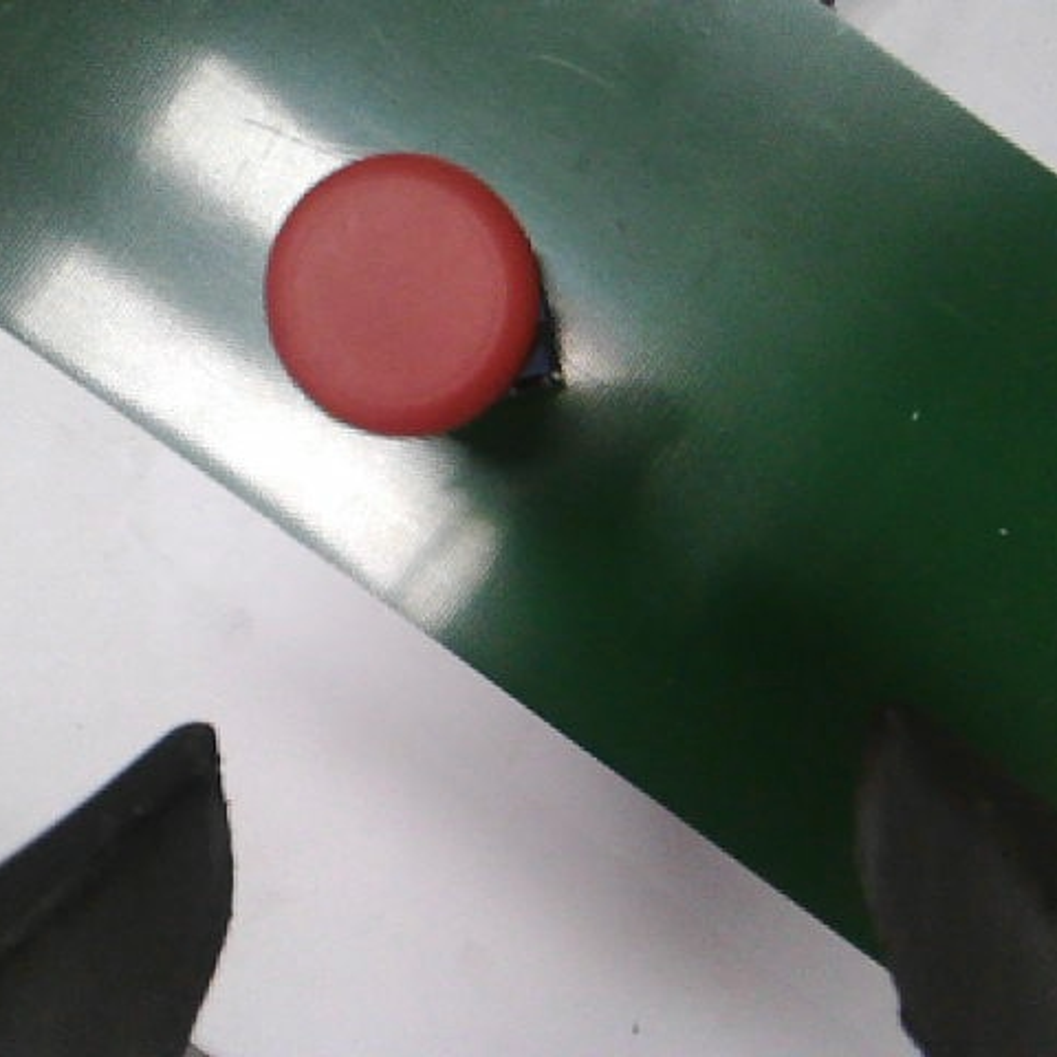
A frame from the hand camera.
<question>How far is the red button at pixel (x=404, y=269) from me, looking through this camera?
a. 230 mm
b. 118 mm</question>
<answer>b</answer>
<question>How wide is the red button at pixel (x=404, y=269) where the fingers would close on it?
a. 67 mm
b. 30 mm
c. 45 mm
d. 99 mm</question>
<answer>b</answer>
